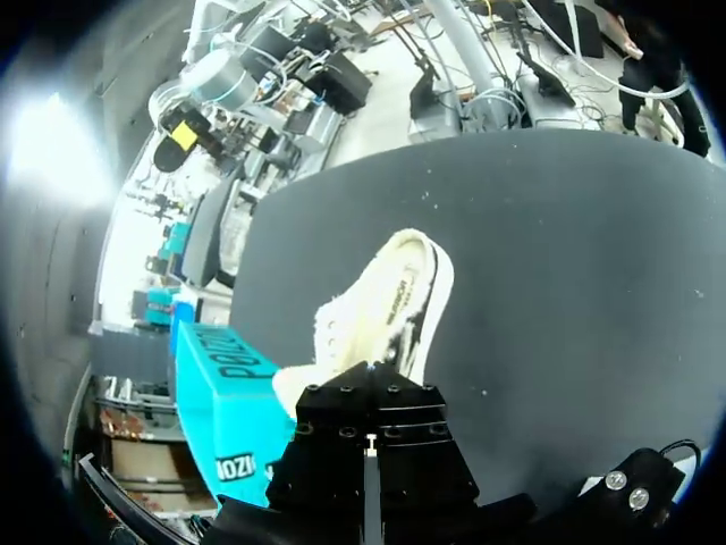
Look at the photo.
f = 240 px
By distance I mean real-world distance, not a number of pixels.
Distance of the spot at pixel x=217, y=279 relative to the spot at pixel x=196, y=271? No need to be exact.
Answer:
~170 mm
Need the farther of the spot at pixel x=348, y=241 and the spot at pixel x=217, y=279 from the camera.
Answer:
the spot at pixel x=217, y=279
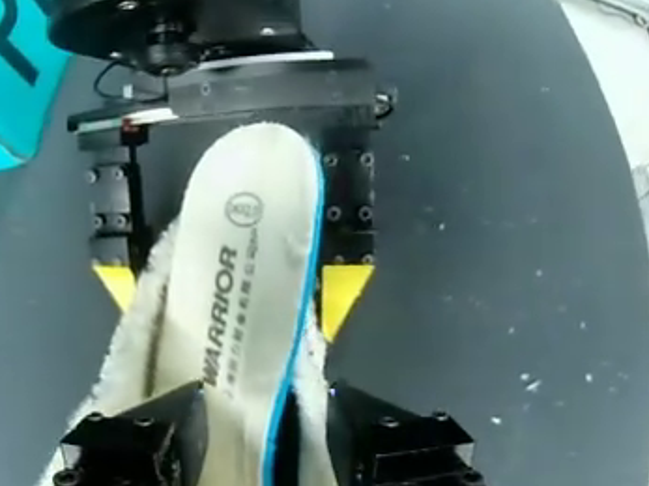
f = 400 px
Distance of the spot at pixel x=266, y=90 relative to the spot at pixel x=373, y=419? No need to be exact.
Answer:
~108 mm
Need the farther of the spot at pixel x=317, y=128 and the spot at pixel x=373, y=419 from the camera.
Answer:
the spot at pixel x=317, y=128
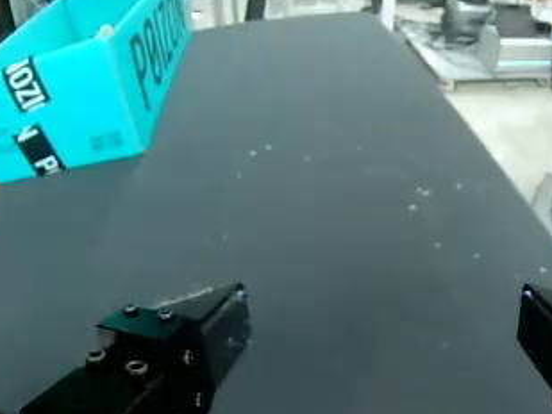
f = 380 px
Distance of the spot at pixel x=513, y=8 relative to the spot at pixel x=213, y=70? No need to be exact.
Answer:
~1816 mm
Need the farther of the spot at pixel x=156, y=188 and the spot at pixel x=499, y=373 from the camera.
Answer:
the spot at pixel x=156, y=188
